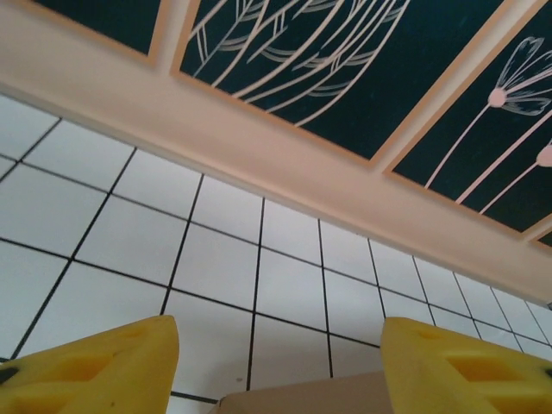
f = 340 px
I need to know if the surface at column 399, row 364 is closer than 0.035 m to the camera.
Nope.

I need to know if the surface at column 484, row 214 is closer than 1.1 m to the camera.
Yep.

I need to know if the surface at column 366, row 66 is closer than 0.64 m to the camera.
Yep.

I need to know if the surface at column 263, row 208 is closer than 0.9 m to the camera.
Yep.

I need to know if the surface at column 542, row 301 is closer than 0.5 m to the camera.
Nope.

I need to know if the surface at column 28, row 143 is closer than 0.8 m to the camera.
Yep.

